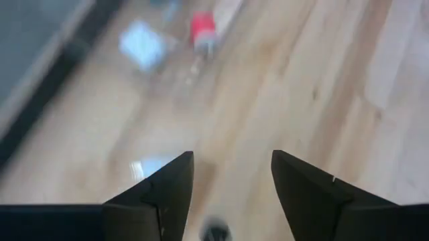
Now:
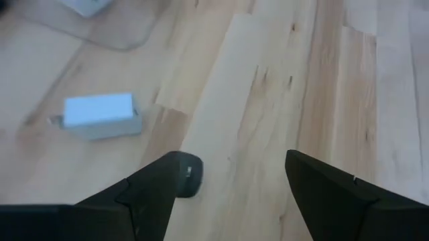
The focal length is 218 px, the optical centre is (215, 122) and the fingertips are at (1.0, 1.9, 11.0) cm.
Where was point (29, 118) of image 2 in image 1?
[110, 159]
